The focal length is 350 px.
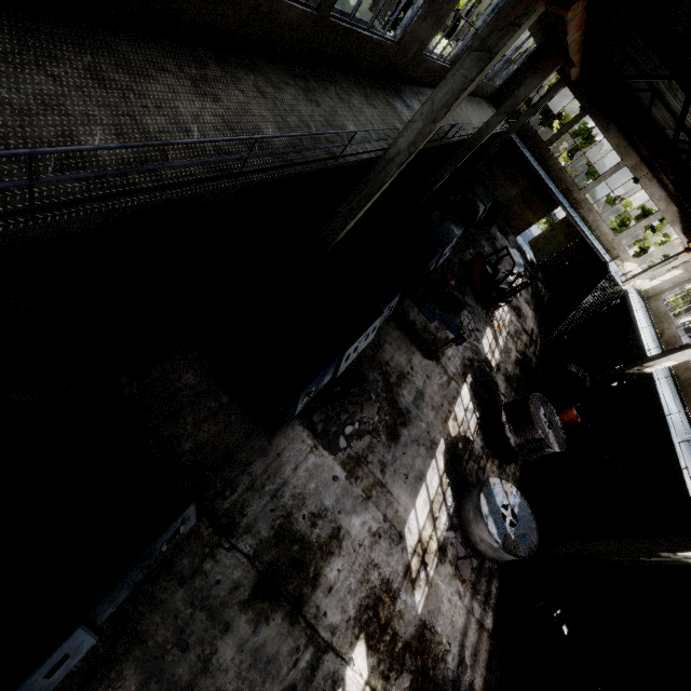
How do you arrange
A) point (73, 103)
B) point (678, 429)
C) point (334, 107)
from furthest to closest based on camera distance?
1. point (678, 429)
2. point (334, 107)
3. point (73, 103)

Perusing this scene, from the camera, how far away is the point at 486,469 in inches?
462

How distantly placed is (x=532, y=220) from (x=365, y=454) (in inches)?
1002

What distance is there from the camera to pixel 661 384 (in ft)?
50.0

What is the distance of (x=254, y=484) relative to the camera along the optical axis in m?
6.93

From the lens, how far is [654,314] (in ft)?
74.7

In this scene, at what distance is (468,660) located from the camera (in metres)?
8.04

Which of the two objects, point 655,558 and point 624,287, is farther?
point 624,287

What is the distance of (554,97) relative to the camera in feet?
80.9

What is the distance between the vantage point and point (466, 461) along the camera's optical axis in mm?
11281

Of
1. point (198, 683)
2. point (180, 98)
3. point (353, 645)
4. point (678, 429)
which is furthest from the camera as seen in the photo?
point (678, 429)

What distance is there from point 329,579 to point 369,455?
2.91m

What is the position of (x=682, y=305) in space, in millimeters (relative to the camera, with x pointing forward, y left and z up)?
(42469, -41473, 4977)

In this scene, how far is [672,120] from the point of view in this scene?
54.6ft

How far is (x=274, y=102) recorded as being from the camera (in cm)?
601

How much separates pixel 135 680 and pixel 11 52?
7652mm

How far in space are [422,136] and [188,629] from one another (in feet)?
32.3

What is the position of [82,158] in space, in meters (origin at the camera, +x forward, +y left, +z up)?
(3.32, 2.53, 1.80)

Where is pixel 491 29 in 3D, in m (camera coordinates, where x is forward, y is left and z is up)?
(5.88, -2.49, 5.37)

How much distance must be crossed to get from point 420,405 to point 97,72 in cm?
1024

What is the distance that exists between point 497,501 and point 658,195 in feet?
80.3

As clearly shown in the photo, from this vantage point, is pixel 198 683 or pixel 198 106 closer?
pixel 198 106

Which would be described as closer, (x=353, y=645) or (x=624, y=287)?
(x=353, y=645)
